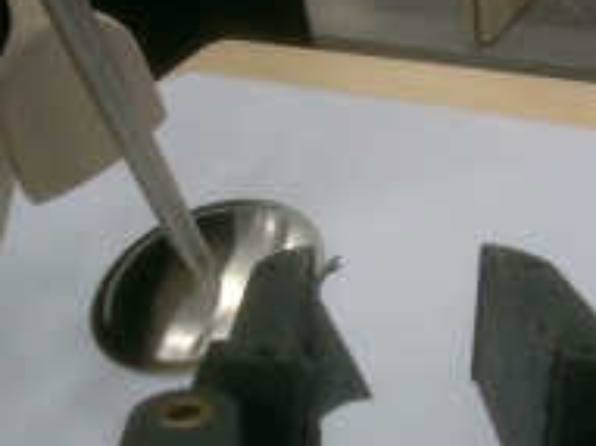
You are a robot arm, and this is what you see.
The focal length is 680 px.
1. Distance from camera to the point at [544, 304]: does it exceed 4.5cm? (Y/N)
Y.
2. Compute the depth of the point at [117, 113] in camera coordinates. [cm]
It's about 34.0cm away.
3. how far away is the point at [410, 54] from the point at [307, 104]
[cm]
Best guess: 156.0cm.
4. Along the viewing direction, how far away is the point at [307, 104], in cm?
The camera is 55.3cm from the point at [307, 104].
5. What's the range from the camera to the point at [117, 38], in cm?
It's roughly 35.6cm from the lens.
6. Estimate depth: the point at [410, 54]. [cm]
The camera is 202.3cm from the point at [410, 54].
